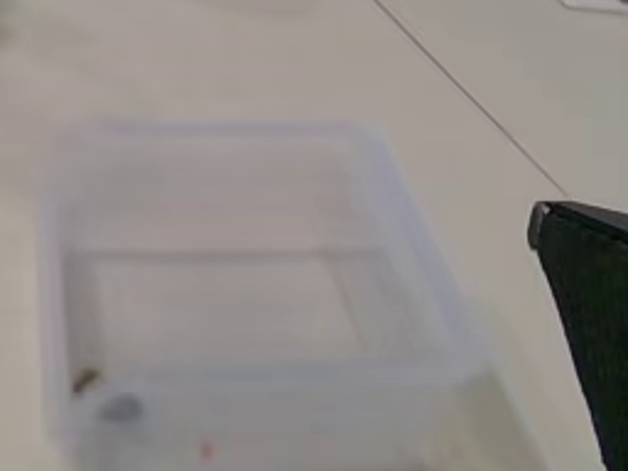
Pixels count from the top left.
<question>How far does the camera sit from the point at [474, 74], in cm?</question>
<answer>Around 44.9 cm</answer>
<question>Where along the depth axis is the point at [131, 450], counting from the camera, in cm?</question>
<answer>Around 24.1 cm</answer>
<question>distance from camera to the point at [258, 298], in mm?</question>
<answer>Around 310 mm</answer>
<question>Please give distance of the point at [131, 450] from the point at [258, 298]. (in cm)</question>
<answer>Around 8.1 cm</answer>
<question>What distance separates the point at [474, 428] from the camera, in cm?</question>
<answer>Around 29.1 cm</answer>
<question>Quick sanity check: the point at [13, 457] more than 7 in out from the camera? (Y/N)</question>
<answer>Y</answer>
